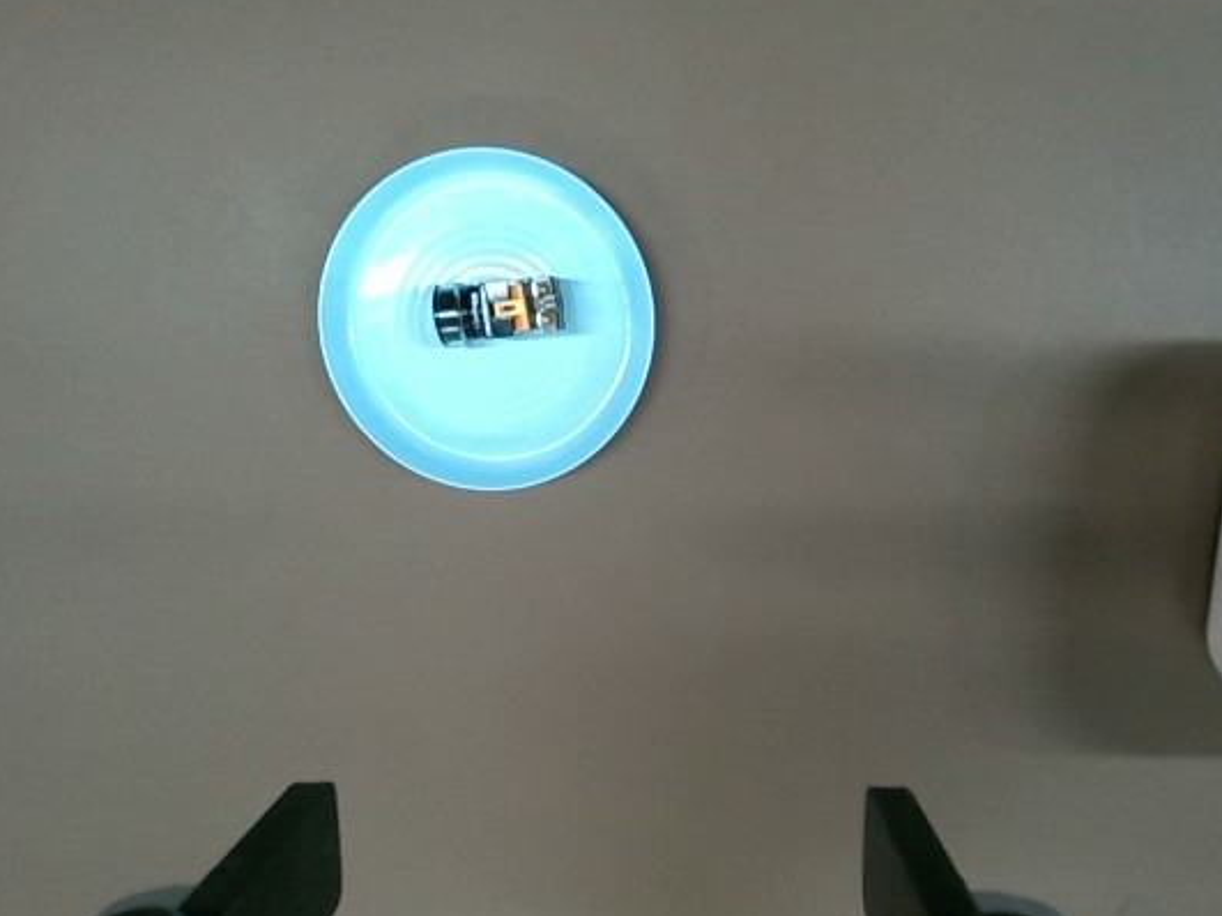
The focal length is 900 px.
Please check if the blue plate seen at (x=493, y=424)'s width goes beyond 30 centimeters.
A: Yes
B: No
B
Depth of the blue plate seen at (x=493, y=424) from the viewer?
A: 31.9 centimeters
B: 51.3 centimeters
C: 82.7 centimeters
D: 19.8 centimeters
B
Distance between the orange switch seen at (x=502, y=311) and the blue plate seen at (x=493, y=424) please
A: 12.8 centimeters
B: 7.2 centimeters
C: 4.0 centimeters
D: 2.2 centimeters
B
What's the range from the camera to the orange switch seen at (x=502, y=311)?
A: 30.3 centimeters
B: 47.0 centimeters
B
